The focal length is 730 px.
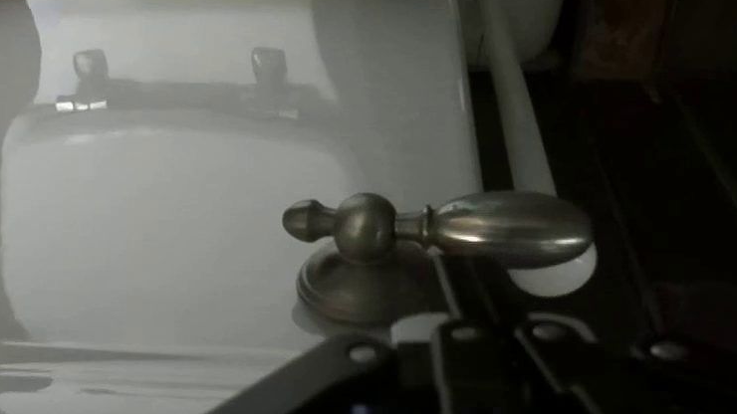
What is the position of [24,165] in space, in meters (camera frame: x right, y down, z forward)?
(-0.141, -0.017, 0.294)

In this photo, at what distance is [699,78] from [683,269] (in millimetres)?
303

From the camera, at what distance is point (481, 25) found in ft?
2.37

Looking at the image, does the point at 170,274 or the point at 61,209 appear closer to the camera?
the point at 170,274

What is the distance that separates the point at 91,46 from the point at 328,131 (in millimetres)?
173

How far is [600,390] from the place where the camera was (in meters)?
0.10

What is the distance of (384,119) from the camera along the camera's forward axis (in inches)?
12.61

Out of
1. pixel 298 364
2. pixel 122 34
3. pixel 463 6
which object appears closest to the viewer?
pixel 298 364

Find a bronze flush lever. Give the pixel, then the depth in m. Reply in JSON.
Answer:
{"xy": [513, 227], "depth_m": 0.203}

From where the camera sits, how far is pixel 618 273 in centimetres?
49.6

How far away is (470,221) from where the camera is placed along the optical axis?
206mm

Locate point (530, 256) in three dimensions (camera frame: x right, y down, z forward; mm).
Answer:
(45, 14, 204)

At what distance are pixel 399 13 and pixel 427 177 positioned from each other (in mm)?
178

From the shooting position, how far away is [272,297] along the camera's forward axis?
22.4cm

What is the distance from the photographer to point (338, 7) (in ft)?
1.44

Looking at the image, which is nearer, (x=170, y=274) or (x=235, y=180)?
(x=170, y=274)

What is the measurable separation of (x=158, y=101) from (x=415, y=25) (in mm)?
152

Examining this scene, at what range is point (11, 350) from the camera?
20.5cm
